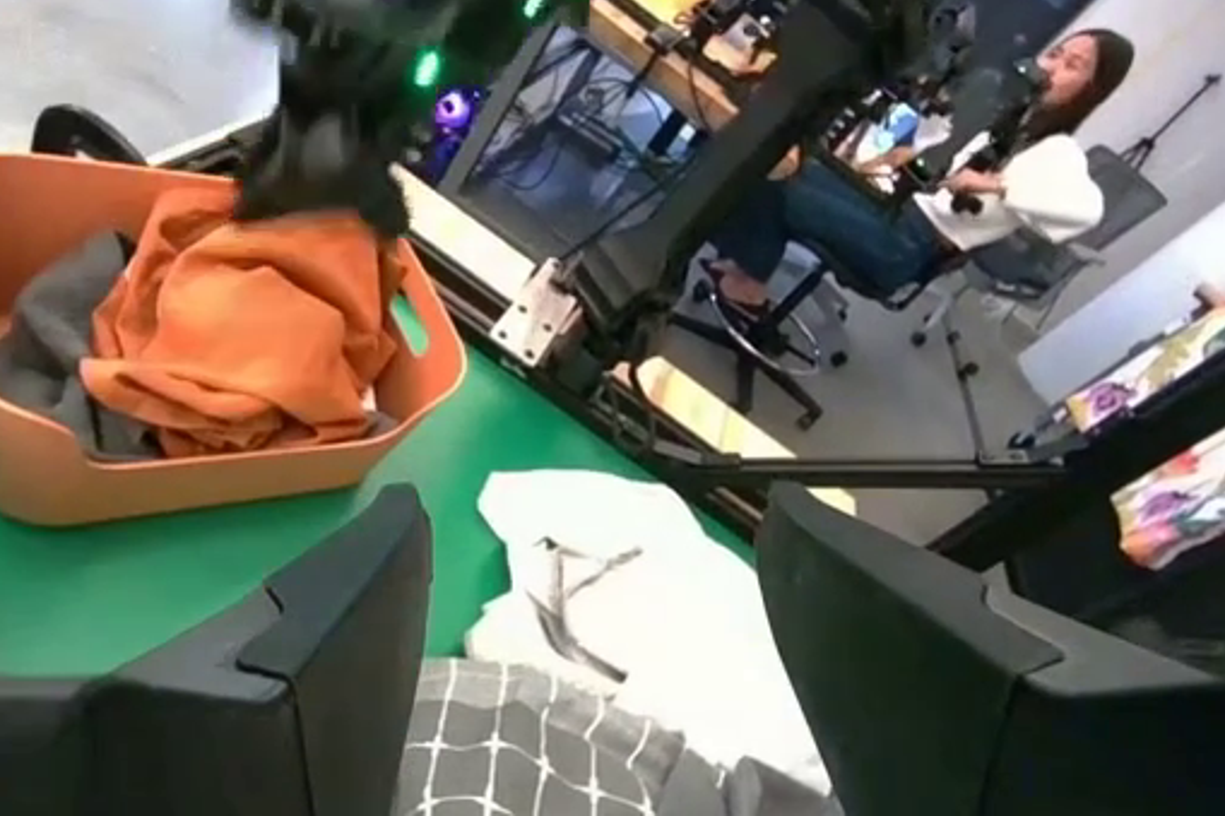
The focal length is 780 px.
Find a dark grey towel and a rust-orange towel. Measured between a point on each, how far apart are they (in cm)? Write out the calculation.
Dark grey towel: at (27, 362), depth ≈ 41.8 cm
Rust-orange towel: at (241, 333), depth ≈ 43.0 cm
Gap across the image ≈ 11.4 cm
Depth gap = 43.0 - 41.8 = 1.2 cm
Distance = sqrt(gap across the image^2 + depth gap^2) = sqrt(11.4^2 + 1.2^2) = 11.5 cm
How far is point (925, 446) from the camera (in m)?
3.070
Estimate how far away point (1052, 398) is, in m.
3.769
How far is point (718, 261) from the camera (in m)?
2.540
